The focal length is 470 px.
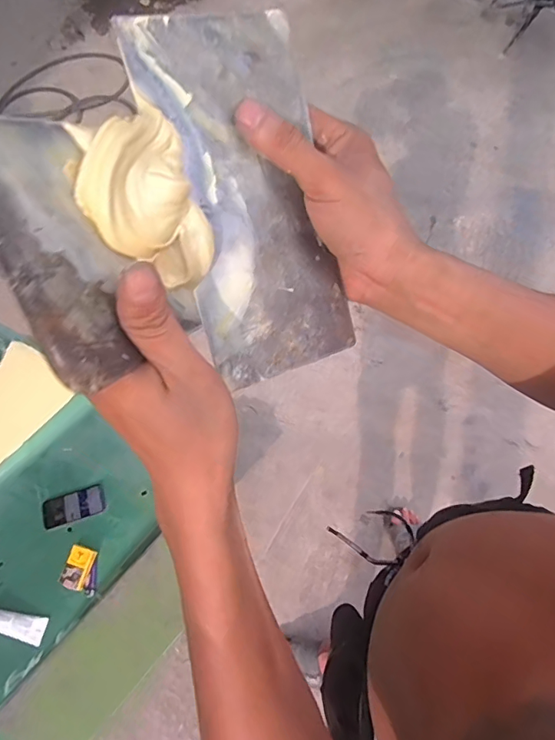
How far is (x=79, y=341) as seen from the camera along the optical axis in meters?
0.182

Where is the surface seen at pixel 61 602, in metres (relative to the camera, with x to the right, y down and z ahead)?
(-0.493, 0.528, 1.064)

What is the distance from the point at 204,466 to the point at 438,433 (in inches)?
53.78

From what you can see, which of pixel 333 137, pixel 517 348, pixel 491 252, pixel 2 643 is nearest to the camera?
pixel 333 137

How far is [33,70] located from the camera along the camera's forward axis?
2.158m

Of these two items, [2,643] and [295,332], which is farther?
[2,643]

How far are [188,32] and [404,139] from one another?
6.406 feet

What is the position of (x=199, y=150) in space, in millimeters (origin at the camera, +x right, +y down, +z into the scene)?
(-42, -120, 251)

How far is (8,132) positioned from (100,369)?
0.093 m

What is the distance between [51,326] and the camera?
172 millimetres

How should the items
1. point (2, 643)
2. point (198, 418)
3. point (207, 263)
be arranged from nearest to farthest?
1. point (198, 418)
2. point (207, 263)
3. point (2, 643)

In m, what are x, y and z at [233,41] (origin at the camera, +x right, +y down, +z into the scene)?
(-0.024, -0.181, 0.253)

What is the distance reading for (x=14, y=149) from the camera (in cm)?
16.6

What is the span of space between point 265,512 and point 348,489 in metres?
0.253

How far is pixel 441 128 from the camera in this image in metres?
1.953

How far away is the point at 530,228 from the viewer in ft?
5.790

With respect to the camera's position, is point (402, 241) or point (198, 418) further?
point (402, 241)

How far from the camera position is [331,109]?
86.79 inches

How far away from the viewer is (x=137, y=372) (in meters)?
0.206

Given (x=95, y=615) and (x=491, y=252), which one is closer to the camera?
(x=95, y=615)

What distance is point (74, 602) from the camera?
1063 mm

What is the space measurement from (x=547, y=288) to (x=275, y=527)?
1298mm
